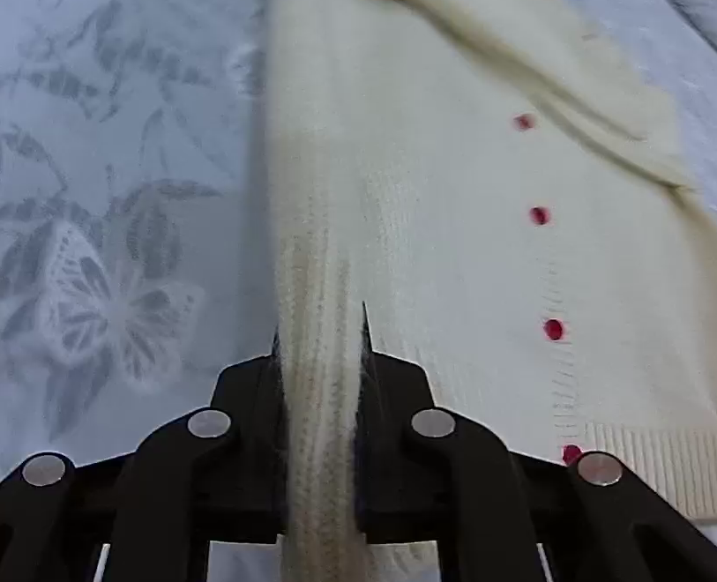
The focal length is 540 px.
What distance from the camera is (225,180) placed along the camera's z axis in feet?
0.81

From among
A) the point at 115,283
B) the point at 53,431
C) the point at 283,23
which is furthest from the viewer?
the point at 283,23

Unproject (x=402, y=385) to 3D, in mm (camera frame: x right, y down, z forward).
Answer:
(8, 18, 102)

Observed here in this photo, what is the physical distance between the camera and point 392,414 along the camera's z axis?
0.309ft

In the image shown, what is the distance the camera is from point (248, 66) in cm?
27.3

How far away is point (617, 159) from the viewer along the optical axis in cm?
43.5

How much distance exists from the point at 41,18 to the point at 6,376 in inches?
6.88

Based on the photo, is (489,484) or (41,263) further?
(41,263)

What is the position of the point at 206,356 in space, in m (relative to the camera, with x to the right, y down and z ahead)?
(-0.062, 0.029, 0.219)

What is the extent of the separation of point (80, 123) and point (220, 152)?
0.07 meters

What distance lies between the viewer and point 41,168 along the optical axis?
19.9 cm

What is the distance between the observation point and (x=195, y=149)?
243 millimetres

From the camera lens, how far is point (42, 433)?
0.17 meters

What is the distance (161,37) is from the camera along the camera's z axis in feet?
0.81

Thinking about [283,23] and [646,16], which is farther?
[646,16]

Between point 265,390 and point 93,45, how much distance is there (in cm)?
21.7

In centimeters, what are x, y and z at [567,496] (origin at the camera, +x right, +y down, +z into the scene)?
(3.2, 3.3, 7.6)

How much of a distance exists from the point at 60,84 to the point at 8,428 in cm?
15.5

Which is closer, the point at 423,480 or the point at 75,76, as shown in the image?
the point at 423,480

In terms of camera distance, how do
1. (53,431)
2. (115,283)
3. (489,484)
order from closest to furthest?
(489,484)
(53,431)
(115,283)

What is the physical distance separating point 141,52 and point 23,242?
117 millimetres

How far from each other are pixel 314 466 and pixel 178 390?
13.6cm

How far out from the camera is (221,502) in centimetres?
7.5
